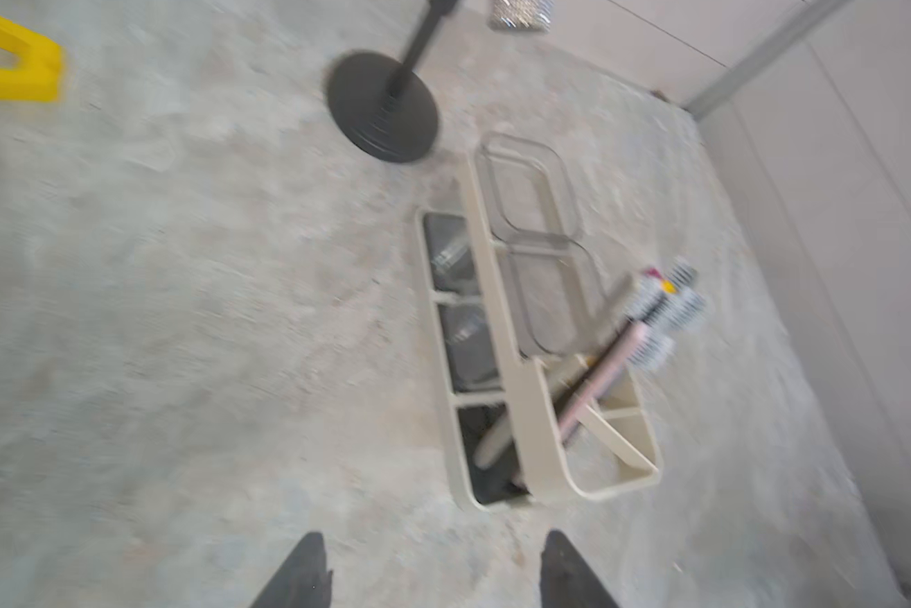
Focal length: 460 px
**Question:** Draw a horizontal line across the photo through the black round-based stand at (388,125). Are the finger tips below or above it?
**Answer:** The finger tips appear below the black round-based stand at (388,125) in the photo.

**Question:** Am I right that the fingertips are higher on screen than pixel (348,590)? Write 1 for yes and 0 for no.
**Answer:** 1.

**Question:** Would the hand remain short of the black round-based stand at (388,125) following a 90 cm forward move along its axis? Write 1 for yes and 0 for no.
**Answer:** 0

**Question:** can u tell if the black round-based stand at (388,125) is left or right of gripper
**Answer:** It's left for the black round-based stand at (388,125).

